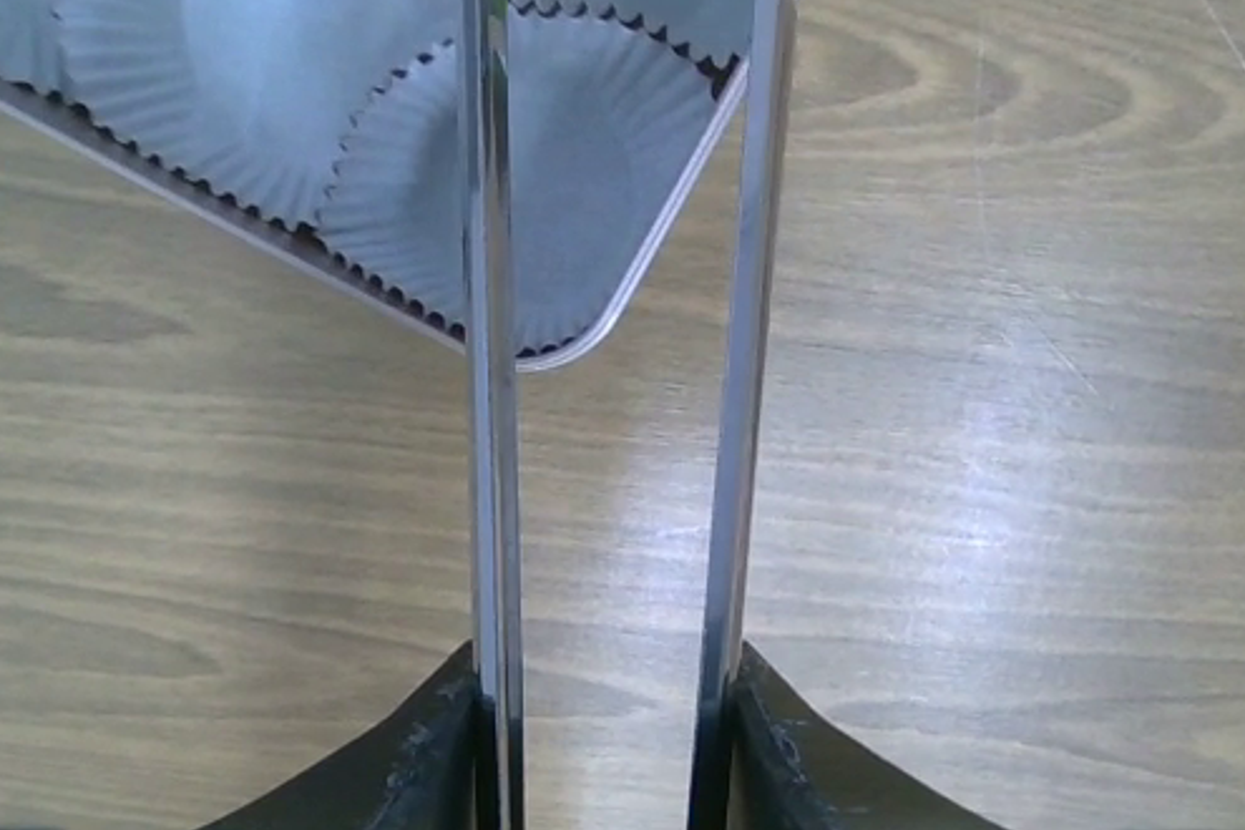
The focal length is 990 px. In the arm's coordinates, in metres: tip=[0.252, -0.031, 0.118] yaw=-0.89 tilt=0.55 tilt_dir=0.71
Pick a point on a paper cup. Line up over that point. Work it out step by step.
Paper cup: at (225, 54)
Going straight down, the gripper lands at: (617, 476)
Offset right in the image ~ -0.078 m
Offset up in the image ~ 0.096 m
Image right, in the arm's axes = (cos(yaw), sin(yaw)) = (cos(-0.89), sin(-0.89)) = (0.629, -0.777)
Image up, in the arm's axes = (-sin(yaw), cos(yaw)) = (0.777, 0.629)
Move = offset right * image right + offset up * image up = -0.078 * (0.629, -0.777) + 0.096 * (0.777, 0.629) = (0.026, 0.121) m
New position = tip + move = (0.252, -0.031) + (0.026, 0.121) = (0.278, 0.090) m
Length of the move = sqrt(0.026**2 + 0.121**2) = 0.124 m
Already lined up (within 0.02 m)? 0.124 >= 0.02, so no
